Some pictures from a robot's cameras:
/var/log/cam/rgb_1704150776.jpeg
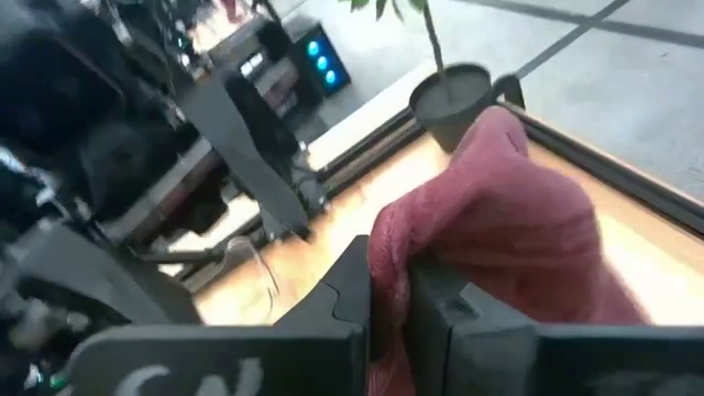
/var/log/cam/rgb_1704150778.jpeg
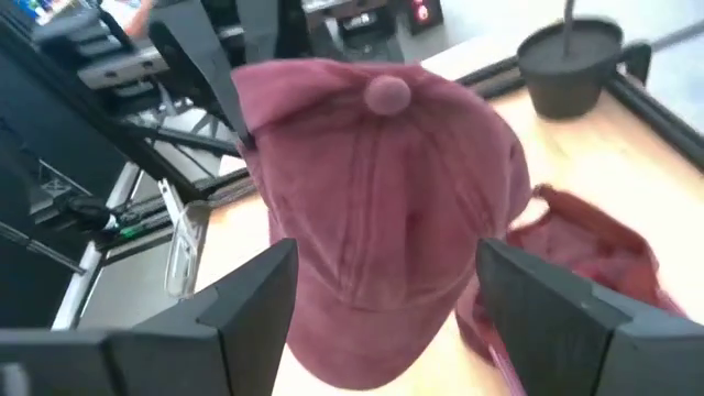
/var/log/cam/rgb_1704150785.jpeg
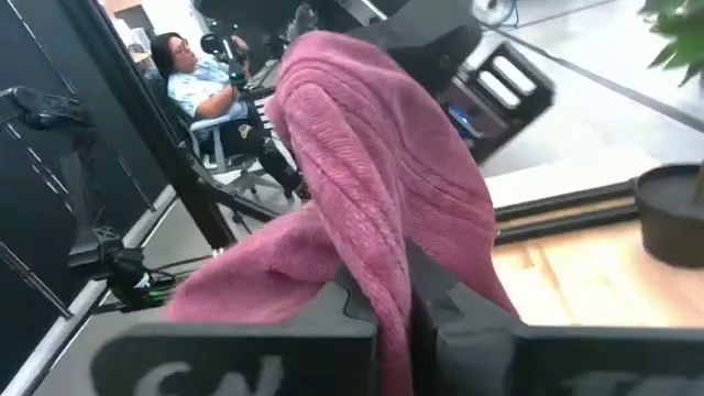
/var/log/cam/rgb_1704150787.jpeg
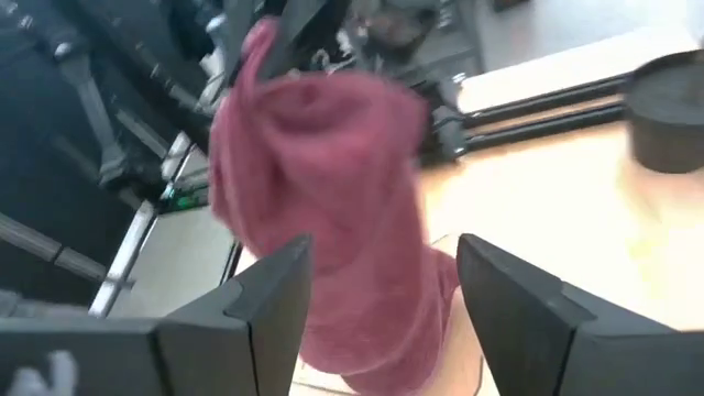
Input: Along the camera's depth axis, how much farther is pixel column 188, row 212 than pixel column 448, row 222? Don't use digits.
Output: Twenty-eight centimetres
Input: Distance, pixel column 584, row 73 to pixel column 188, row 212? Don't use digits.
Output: Eighty-five centimetres
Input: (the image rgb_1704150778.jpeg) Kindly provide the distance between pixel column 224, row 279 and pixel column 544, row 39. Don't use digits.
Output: Sixty-one centimetres
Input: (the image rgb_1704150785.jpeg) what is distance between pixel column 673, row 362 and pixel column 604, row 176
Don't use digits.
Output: Seventy-two centimetres
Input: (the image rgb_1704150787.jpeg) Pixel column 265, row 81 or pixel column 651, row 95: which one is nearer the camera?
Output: Pixel column 265, row 81
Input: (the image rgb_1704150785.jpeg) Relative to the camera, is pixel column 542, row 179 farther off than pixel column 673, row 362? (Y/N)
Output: Y
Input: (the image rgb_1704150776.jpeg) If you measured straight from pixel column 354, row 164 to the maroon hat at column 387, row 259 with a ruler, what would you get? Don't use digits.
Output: Sixty-four centimetres
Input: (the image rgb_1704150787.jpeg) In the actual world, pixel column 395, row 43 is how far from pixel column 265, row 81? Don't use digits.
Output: Twelve centimetres
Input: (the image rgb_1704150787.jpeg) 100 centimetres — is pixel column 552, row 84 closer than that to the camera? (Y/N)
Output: Y
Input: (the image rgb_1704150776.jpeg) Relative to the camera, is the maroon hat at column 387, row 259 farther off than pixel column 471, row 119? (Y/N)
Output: N
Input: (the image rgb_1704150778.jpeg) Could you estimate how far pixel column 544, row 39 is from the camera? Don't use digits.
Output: Fifty-three centimetres
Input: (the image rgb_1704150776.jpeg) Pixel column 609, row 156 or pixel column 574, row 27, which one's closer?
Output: Pixel column 609, row 156
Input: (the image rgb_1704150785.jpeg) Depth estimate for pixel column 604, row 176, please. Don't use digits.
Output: Sixty-two centimetres
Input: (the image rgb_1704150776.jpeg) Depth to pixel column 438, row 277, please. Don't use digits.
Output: Eight centimetres
